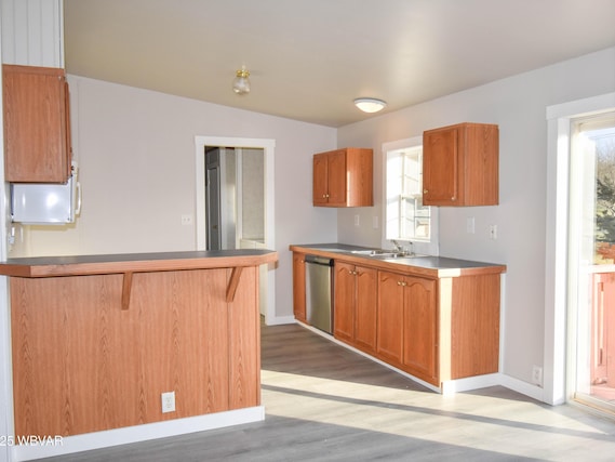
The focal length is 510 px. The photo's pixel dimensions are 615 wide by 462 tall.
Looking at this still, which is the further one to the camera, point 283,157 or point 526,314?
point 283,157

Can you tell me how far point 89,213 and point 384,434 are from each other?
3.80 meters

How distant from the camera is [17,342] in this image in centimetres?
283

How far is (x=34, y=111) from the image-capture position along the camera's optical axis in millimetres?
2799

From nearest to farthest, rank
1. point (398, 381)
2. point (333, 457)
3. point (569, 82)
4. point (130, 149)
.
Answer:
point (333, 457) → point (569, 82) → point (398, 381) → point (130, 149)

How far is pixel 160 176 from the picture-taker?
5.63 m

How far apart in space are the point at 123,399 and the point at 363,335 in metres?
2.36

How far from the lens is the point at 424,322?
3905 mm

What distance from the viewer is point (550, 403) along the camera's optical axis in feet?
11.6

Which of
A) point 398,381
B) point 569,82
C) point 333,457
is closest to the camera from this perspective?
point 333,457

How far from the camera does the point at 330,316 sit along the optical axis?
5375 mm

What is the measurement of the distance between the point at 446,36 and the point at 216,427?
112 inches

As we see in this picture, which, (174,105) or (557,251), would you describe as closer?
(557,251)

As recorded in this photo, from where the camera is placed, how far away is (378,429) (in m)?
3.21

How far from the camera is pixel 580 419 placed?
10.8ft

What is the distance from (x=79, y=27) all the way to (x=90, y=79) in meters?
1.56

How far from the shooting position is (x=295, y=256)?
6142mm

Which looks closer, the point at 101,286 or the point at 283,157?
the point at 101,286

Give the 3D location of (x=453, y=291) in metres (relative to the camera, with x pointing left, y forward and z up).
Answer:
(-1.09, 3.78, -0.45)

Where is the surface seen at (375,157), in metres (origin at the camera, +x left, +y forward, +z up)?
(-0.75, 5.64, 0.81)

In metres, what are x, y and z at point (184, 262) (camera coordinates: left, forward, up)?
(0.70, 2.93, -0.18)

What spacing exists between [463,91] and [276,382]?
288cm

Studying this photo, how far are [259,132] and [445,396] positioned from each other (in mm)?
3674
